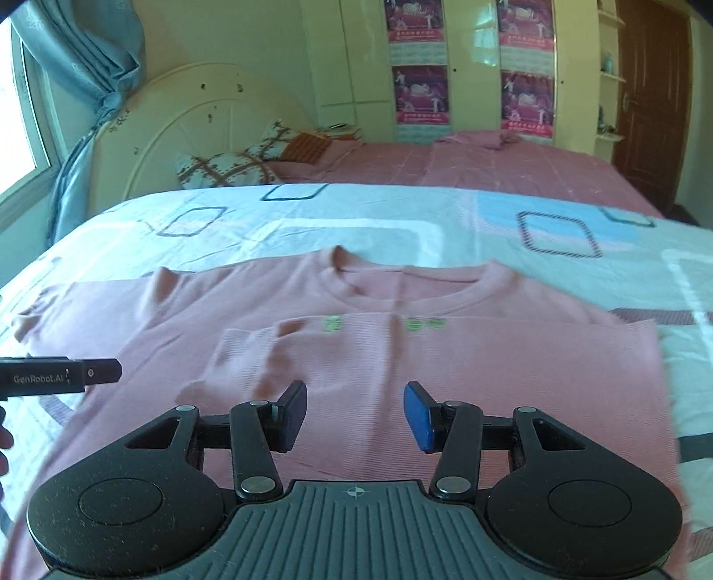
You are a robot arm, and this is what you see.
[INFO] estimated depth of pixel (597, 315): 24.4 cm
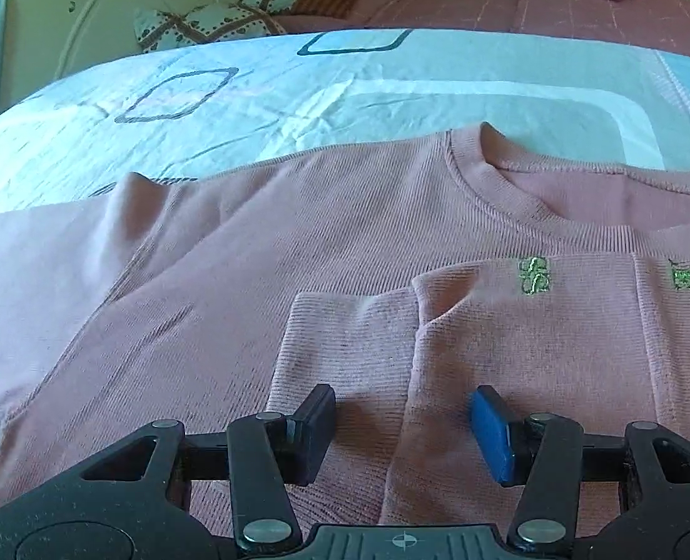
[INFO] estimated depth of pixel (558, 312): 16.1 cm
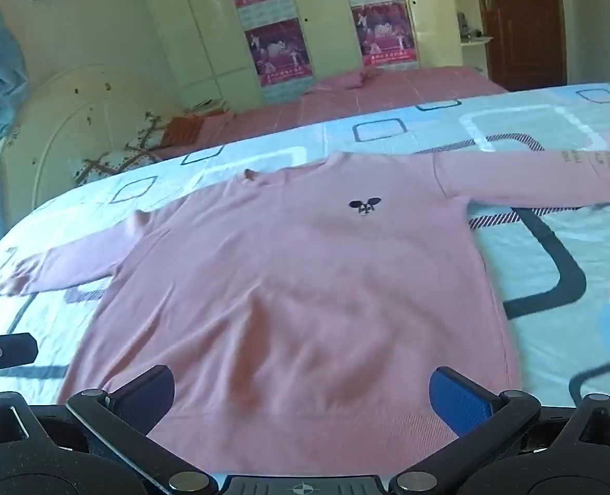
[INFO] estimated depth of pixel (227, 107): 263.9 cm
